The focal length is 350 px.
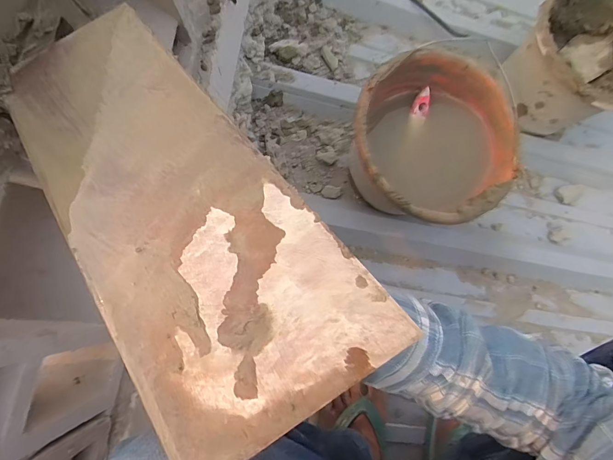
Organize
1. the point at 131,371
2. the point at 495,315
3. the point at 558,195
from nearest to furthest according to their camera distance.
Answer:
the point at 131,371, the point at 495,315, the point at 558,195

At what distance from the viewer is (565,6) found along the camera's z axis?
2.038 ft

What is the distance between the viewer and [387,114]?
580mm

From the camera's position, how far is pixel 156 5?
347 mm

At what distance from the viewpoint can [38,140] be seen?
17.3cm

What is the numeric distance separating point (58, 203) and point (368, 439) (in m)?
0.473

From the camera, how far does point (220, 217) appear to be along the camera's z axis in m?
0.165

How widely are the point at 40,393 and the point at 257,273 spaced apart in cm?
20.7

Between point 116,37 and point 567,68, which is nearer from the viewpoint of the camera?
point 116,37

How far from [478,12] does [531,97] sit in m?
0.256

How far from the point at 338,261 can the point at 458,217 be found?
1.155 feet

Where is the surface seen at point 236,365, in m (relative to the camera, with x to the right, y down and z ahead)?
(-0.031, 0.059, 0.154)

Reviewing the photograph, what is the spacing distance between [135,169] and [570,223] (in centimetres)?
81.7

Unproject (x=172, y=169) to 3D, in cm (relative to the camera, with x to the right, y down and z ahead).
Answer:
(-6.4, -2.9, 16.9)

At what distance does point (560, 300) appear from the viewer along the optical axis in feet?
2.189

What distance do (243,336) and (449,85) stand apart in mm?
522

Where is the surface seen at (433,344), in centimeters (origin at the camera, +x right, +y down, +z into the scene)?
(8.2, 7.4, 22.7)

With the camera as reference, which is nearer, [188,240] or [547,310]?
[188,240]

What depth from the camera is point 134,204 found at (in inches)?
6.57

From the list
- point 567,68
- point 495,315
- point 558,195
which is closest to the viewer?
point 567,68

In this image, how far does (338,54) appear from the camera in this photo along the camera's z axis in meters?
0.641

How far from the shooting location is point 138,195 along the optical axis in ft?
0.550
